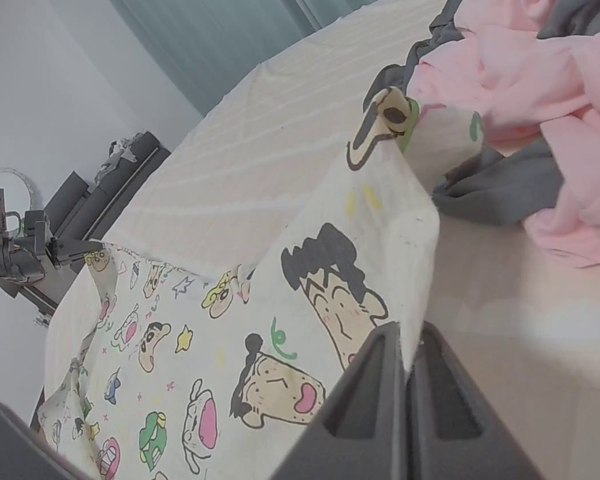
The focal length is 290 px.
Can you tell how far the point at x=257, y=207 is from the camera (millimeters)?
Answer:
Around 305 millimeters.
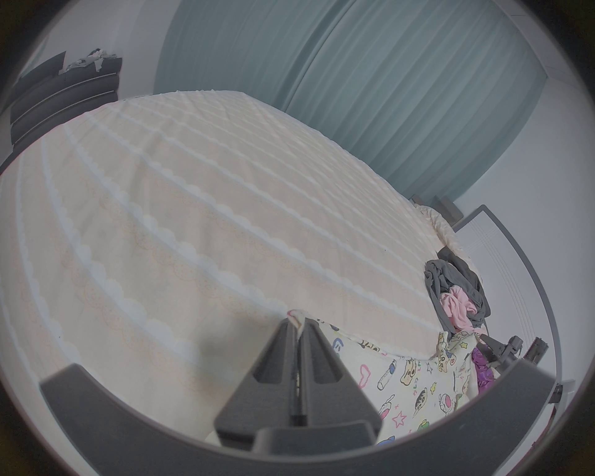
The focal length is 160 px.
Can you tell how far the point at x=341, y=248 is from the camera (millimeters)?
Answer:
Around 278 millimeters.
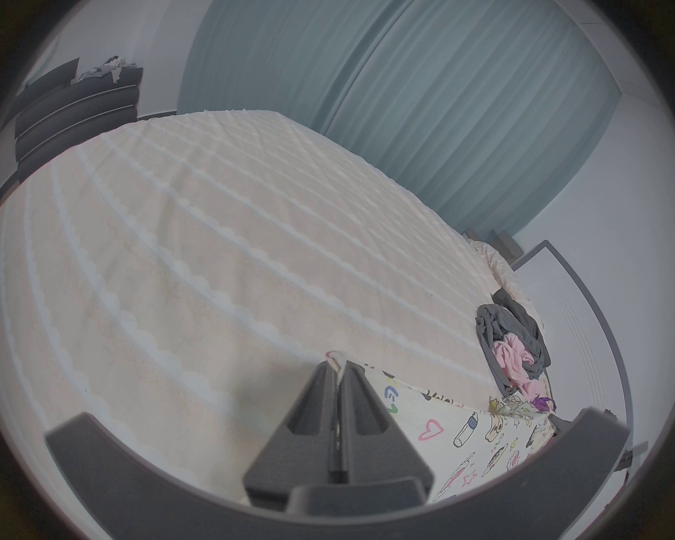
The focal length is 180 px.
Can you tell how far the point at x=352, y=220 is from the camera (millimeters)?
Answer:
Around 394 millimeters.
